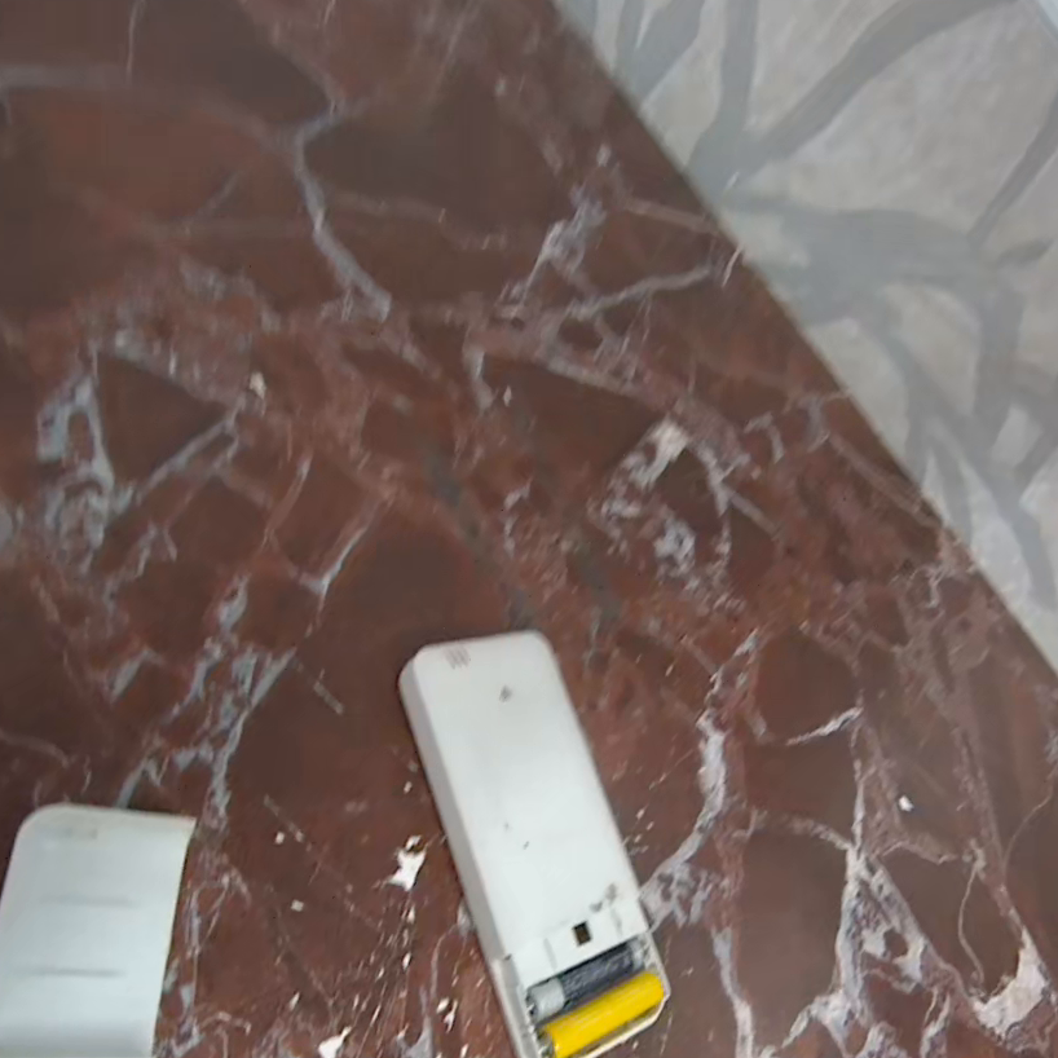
Printing this photo line by line beginning at the top, would the yellow battery at (x=604, y=1012) start printing later than the white remote control? Format: JSON
Answer: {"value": "yes"}
In pixel coordinates where y counts downward from the top row, which of the yellow battery at (x=604, y=1012) or the white remote control has the smaller y value? Format: JSON
Answer: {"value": "the white remote control"}
